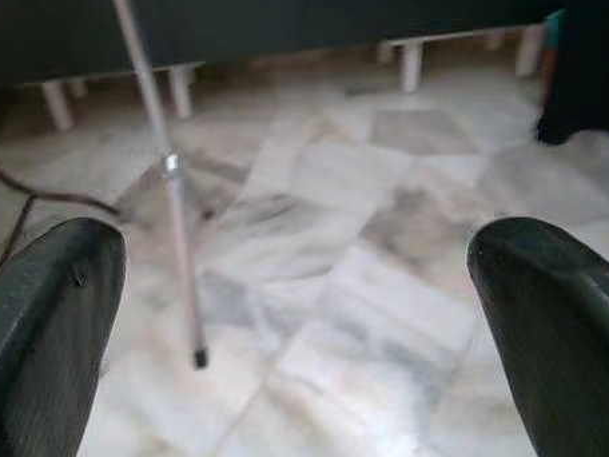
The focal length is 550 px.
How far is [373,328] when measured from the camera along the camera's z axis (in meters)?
1.026

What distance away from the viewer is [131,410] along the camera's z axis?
910 mm

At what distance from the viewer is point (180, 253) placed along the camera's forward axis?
3.085 feet

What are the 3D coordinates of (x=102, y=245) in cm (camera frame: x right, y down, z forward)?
(-3.3, 0.3, 8.7)

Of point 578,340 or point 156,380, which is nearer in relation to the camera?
point 578,340

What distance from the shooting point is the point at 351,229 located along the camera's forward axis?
1.238 metres

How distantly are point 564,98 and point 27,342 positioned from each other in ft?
3.885

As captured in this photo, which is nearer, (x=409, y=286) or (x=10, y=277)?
(x=10, y=277)

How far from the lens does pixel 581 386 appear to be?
73 millimetres

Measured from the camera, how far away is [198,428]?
887 millimetres

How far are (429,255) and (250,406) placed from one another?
0.494 meters

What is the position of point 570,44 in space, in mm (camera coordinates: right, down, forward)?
(490, -339, 1034)

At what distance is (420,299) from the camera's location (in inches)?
42.30

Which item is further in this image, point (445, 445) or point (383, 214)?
point (383, 214)

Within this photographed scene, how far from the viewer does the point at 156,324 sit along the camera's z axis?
104.5cm

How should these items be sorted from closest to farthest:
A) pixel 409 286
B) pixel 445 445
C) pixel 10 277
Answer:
pixel 10 277 < pixel 445 445 < pixel 409 286

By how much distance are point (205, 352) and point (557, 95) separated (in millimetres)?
833

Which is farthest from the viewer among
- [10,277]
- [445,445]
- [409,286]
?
[409,286]

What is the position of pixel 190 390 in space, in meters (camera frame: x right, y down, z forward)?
(-0.198, 0.281, 0.936)

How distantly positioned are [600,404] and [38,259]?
75 mm

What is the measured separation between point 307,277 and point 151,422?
1.356 feet

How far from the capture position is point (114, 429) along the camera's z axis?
2.909 ft
